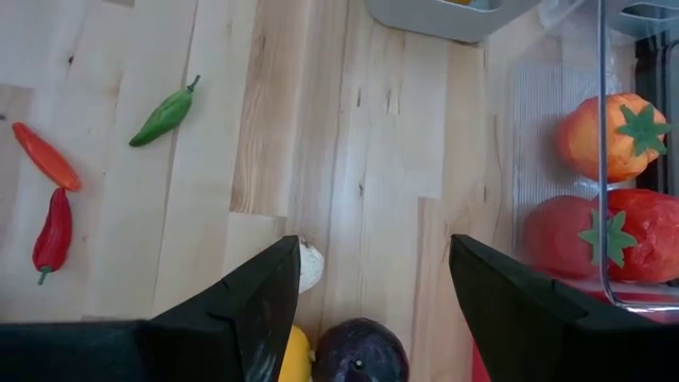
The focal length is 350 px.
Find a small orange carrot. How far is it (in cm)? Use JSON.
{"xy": [45, 156], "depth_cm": 22.7}
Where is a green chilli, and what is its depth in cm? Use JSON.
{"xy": [164, 111], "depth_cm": 24.7}
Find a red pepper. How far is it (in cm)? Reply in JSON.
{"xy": [54, 232], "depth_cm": 22.4}
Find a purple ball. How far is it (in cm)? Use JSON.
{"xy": [361, 351], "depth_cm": 22.4}
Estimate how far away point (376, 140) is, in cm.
29.4
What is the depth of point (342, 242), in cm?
27.8
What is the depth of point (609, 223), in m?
0.261
